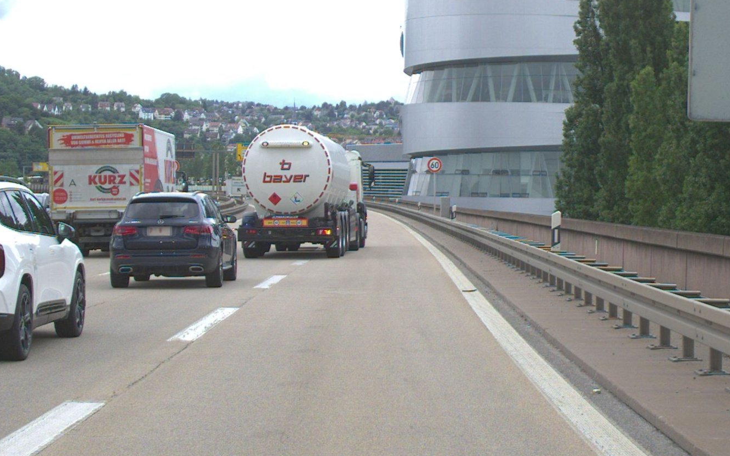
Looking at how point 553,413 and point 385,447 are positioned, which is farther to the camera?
point 553,413

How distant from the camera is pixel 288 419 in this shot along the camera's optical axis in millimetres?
12979

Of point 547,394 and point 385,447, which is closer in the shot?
point 385,447

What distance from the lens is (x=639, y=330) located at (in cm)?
2048

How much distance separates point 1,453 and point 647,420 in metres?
4.59

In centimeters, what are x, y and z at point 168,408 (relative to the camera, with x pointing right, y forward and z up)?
(-141, 1356, -129)

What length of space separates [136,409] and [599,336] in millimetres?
7360

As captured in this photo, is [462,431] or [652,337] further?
[652,337]

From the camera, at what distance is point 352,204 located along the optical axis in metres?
51.2

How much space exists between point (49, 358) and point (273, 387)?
129 inches

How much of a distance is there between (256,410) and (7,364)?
3.32 metres

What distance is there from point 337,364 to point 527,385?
7.79 feet

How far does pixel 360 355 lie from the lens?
18224mm

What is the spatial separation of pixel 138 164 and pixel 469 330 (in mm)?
28525

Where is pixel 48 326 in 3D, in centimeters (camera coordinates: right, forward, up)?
(-329, 1959, -102)

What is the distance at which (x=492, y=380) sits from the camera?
52.2 ft

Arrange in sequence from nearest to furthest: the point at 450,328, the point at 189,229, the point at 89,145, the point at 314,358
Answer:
the point at 314,358
the point at 450,328
the point at 189,229
the point at 89,145

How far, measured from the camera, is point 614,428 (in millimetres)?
12835

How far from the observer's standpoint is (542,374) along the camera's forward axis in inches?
649

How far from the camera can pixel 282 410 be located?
13.7 meters

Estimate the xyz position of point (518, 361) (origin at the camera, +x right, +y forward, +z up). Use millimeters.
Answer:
(1461, 17876, -1253)

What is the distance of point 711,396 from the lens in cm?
1389

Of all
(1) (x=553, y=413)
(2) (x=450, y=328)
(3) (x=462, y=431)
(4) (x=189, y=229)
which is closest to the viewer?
(3) (x=462, y=431)
